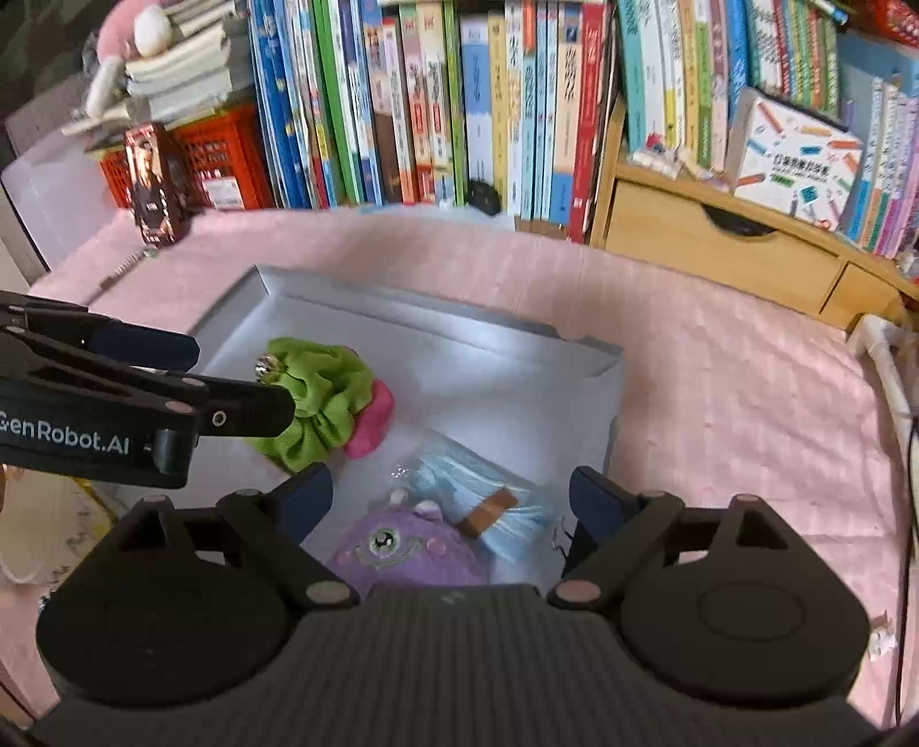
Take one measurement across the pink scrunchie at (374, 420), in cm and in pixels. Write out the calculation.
Actual size ≈ 4.5 cm
Edges: (357, 458), (387, 387)
Size in the image = sqrt((387 - 357)^2 + (458 - 387)^2) = 77 px
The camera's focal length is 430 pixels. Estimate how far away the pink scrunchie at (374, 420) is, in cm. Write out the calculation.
Depth = focal length * actual size / size in the image = 430 * 4.5 / 77 = 25.1 cm
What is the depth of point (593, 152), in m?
0.318
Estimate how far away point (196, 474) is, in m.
0.237
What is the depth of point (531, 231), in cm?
41.3
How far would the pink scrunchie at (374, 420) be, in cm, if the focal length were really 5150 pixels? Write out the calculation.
Depth = focal length * actual size / size in the image = 5150 * 4.5 / 77 = 301.0 cm
